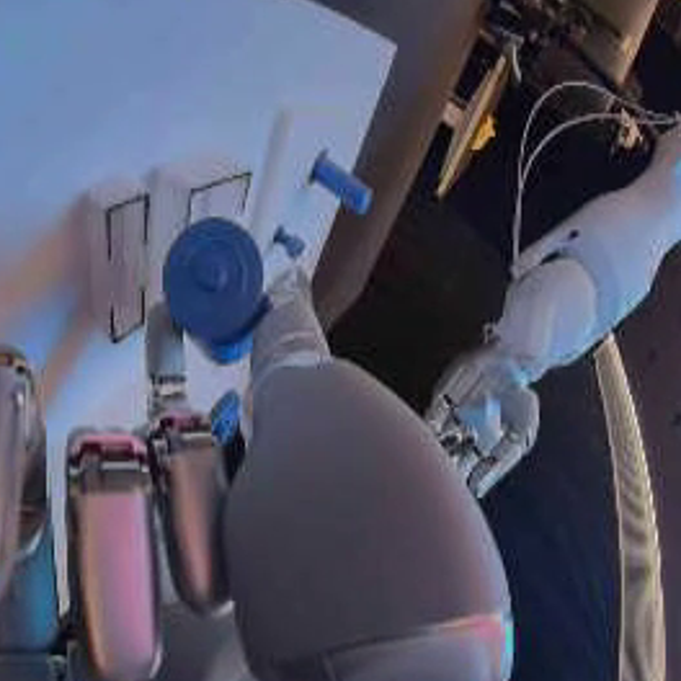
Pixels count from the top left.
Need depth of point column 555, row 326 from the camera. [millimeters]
329 mm
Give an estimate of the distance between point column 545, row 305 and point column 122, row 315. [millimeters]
369 mm
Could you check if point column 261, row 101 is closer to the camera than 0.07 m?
No
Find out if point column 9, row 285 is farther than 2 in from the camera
Yes
